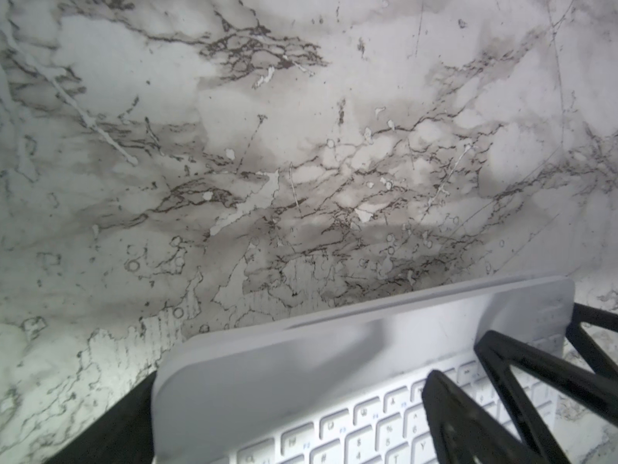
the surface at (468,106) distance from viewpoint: 19 centimetres
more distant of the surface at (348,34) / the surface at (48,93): The surface at (348,34)
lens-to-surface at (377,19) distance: 16 centimetres
